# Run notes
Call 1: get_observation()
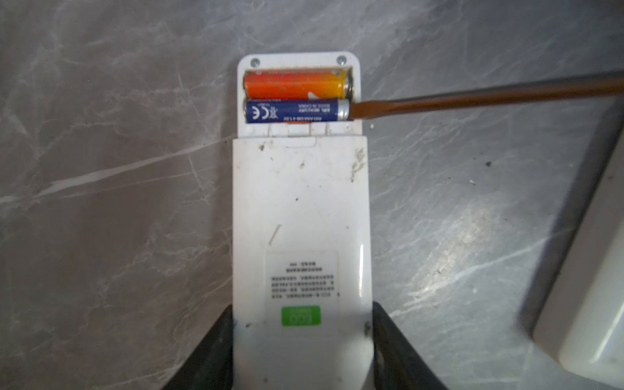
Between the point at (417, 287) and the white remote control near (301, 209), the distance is 74 millimeters.
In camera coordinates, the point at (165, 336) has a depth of 131 millimeters.
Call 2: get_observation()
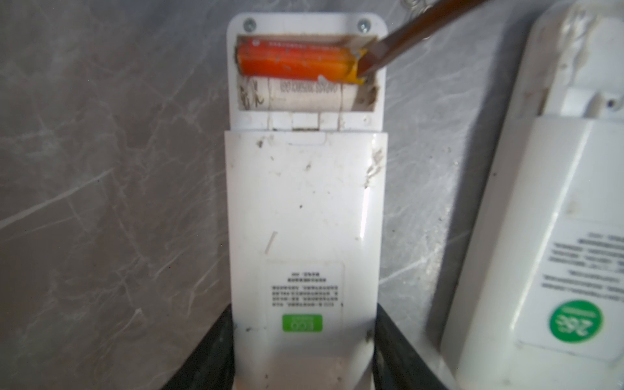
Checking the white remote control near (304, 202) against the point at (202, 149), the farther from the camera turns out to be the point at (202, 149).
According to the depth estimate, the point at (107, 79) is 98 millimeters from the camera.
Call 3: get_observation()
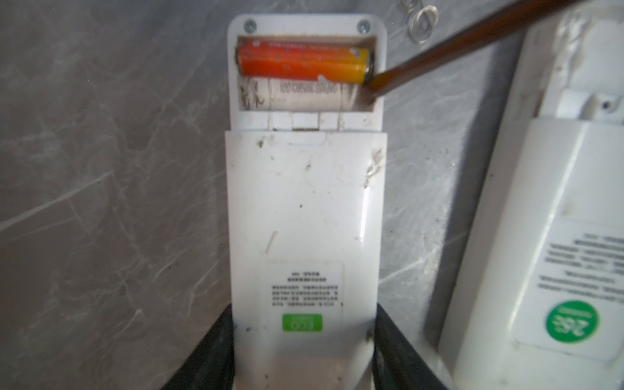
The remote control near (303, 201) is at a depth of 75 millimeters.
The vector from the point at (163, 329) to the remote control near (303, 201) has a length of 108 millimeters.
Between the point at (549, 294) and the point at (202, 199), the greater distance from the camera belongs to the point at (202, 199).
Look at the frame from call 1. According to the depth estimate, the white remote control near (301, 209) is 85 millimeters from the camera.
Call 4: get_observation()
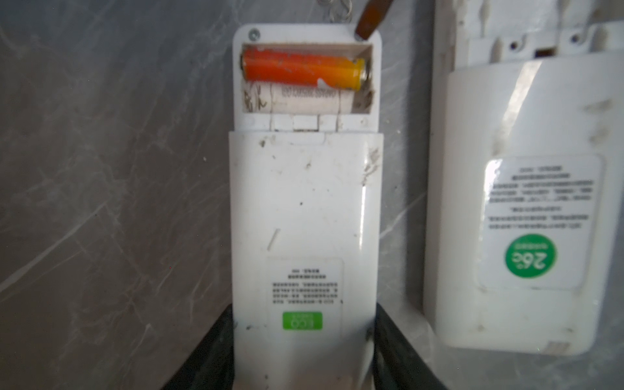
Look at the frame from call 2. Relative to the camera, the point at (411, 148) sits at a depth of 84 millimeters.
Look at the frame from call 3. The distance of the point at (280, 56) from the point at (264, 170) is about 35 millimeters.
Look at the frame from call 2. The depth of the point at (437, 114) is 81 millimeters.
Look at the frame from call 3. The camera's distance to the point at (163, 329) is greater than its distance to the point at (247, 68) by 44 millimeters.
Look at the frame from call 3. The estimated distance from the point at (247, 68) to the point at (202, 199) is 58 millimeters.
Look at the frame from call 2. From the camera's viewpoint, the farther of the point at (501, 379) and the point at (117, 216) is the point at (117, 216).
